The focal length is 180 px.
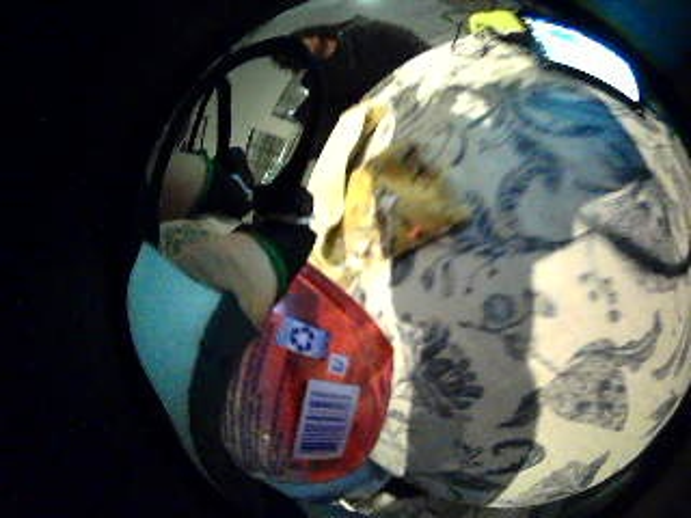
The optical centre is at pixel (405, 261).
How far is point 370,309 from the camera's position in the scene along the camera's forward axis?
0.187 m

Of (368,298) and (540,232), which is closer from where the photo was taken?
(540,232)

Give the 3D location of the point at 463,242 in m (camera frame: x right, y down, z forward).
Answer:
(0.042, -0.013, 0.123)

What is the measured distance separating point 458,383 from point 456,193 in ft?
0.471

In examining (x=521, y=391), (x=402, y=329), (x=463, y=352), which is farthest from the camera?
(x=402, y=329)

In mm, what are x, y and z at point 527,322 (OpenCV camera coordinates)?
(72, 36, 83)

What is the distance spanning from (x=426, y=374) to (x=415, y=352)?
21mm

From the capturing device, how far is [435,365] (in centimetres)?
12.0

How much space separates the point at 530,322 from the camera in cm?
8.2

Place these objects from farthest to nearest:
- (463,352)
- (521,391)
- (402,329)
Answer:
(402,329) → (463,352) → (521,391)

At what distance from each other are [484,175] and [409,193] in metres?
0.066

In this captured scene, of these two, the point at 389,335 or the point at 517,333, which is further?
the point at 389,335

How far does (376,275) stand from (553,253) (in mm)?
159

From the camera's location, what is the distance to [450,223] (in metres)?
0.126

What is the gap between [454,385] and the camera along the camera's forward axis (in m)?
0.106

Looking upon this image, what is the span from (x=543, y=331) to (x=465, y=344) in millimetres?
52

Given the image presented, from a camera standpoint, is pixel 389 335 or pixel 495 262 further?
pixel 389 335

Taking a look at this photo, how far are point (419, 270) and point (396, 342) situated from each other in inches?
2.77

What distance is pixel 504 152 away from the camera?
0.103m

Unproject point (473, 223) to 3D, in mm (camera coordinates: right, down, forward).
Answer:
(49, -27, 118)

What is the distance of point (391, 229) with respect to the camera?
0.160m

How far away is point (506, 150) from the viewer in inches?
4.01

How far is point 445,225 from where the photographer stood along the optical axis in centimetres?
12.8
